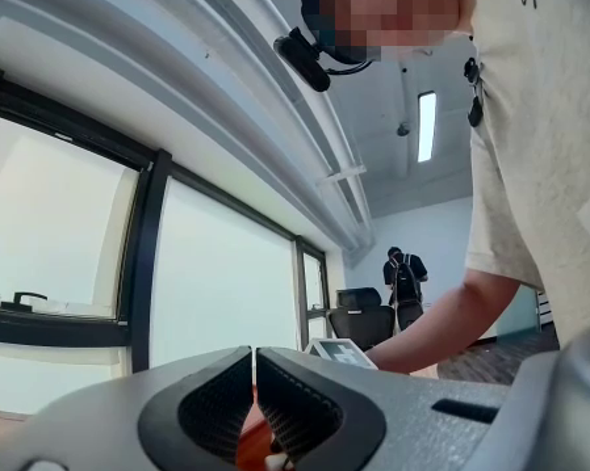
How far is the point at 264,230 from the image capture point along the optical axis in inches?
71.09

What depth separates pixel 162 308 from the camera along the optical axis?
30.20 inches

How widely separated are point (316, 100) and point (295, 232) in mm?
1474

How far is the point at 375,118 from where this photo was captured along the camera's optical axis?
262.8cm

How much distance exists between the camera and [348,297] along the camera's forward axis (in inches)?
55.13

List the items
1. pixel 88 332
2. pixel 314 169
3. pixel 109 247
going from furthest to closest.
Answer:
pixel 314 169 → pixel 109 247 → pixel 88 332

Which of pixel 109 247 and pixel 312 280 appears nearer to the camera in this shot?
pixel 109 247

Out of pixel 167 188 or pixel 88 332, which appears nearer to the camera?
pixel 88 332

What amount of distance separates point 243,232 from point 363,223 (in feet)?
6.504

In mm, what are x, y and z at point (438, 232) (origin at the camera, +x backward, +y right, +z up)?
(-3321, 2601, 82)

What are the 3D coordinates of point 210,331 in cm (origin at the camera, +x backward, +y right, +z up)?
(-98.9, -47.3, -55.6)

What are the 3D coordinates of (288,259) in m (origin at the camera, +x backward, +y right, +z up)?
(-2.116, -0.067, -0.253)

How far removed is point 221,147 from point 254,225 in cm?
83.3

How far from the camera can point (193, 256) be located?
3.351 feet

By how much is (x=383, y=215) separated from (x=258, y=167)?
10.728ft

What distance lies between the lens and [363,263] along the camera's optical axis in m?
3.732

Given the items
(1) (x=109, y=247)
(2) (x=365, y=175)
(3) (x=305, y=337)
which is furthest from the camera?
(2) (x=365, y=175)

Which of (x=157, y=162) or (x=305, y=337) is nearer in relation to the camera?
(x=157, y=162)

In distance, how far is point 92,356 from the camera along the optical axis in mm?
415

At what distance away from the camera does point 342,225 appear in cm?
274.8

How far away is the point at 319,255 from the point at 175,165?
2.320 m

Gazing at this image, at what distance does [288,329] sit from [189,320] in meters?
1.116

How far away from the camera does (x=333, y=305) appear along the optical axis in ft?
9.147
